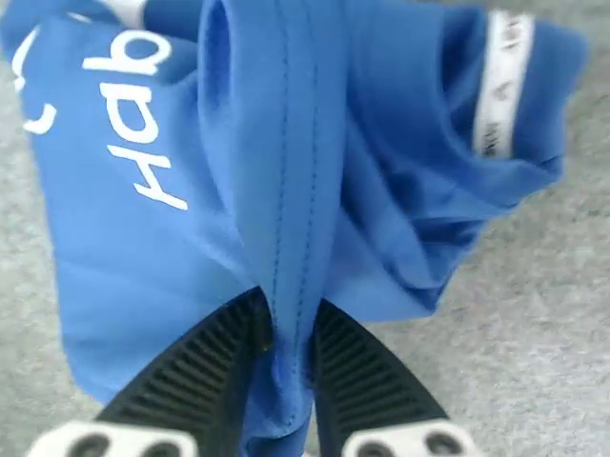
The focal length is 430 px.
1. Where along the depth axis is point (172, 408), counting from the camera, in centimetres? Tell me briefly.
In this image, the depth of point (172, 408) is roughly 8.3 cm.
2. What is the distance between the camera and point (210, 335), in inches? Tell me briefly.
In camera coordinates, point (210, 335) has a depth of 4.1 in.
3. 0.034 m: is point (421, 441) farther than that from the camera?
Yes
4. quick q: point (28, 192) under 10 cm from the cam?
No
